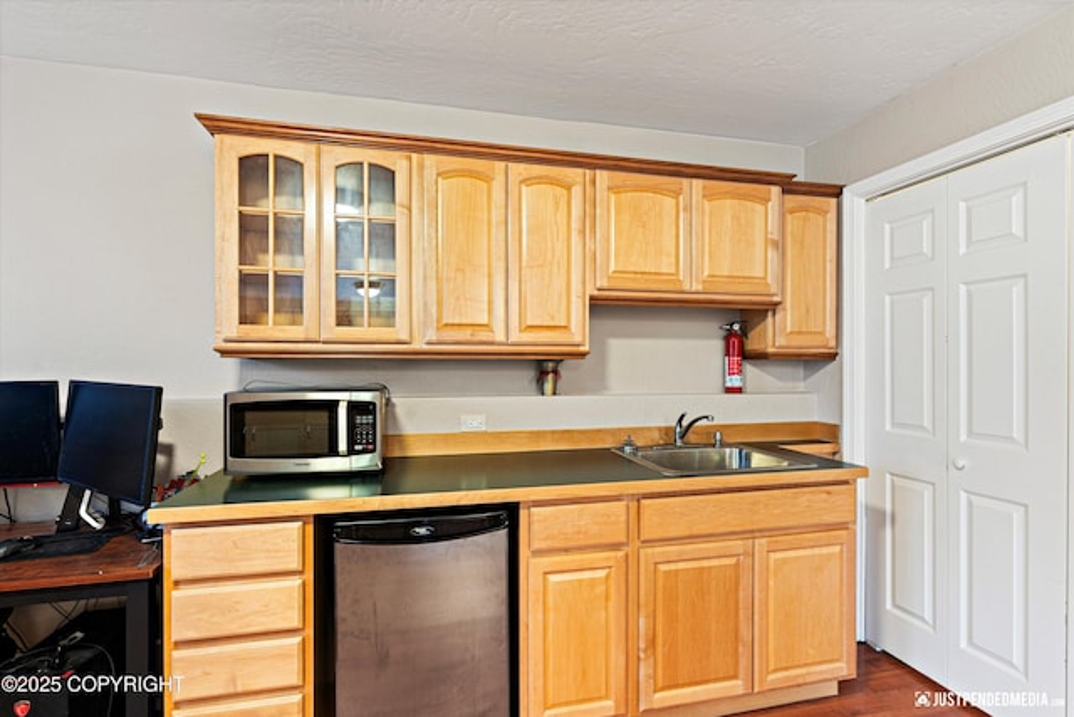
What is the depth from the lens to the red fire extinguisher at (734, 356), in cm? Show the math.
Opposite edges: (734, 321), (734, 393)
Physical span across the line of sight ≈ 36.6 cm
Span in pixels = 393 - 321 = 72 px
Focal length ≈ 560 px
Depth = focal length * physical span / span in pixels = 560 * 36.6 / 72 = 284.7 cm
